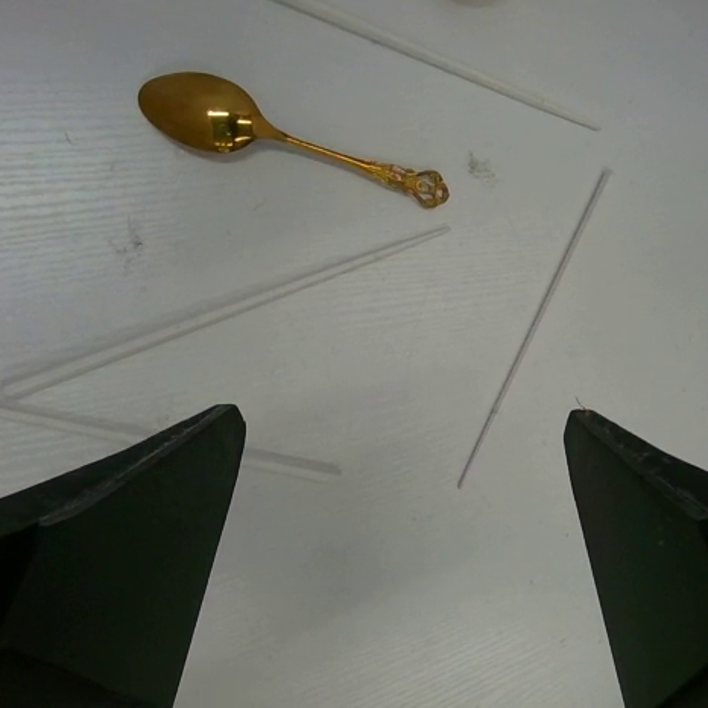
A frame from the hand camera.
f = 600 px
1. Horizontally, does moving the gripper right lead toward the gold spoon at pixel (x=205, y=111)? Answer yes or no.
no
2. Which horizontal direction does the gold spoon at pixel (x=205, y=111) take toward the ornate gold handle at pixel (x=424, y=184) in this image, right or left?
right
3. Would a 100 mm advance along the gripper axis move the fingertips beyond the level of the gold spoon at pixel (x=205, y=111)? Answer yes or no.
no
4. Moving the gripper 280 mm ahead, are its fingertips carried past the ornate gold handle at pixel (x=424, y=184)? Answer yes or no.
yes
